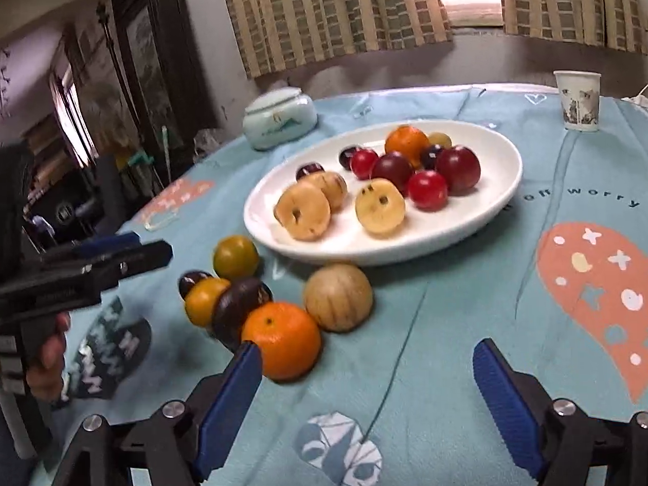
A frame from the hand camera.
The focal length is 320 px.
<question>For this image, determine the depth of the tan round fruit seen at [338, 297].</question>
<answer>174 mm</answer>
<question>Any idea how wide the tan round fruit seen at [338, 297] is?</question>
<answer>39 mm</answer>
<question>Which sits further from the lens, the dark red fruit seen at [457, 164] or the white oval plate?</question>
<answer>The dark red fruit</answer>
